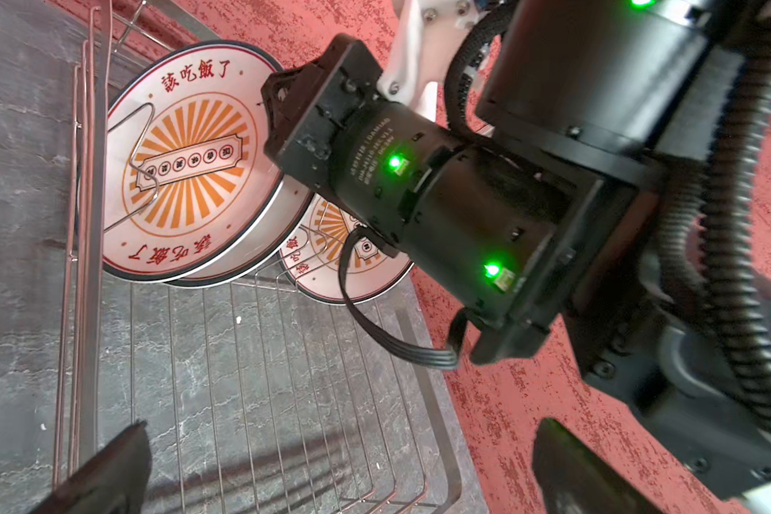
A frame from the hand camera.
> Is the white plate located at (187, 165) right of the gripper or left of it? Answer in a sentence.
The lateral correction needed for the white plate located at (187, 165) is to the left.
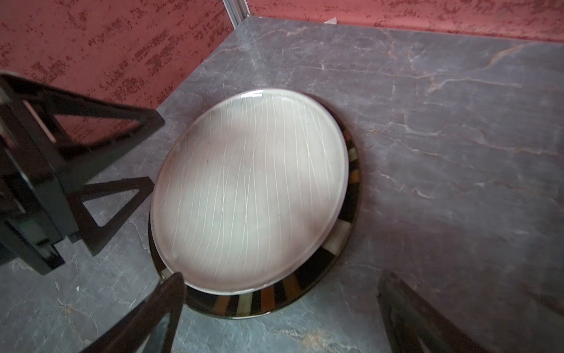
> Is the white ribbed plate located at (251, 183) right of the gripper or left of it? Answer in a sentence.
The lateral correction needed for the white ribbed plate located at (251, 183) is to the left.
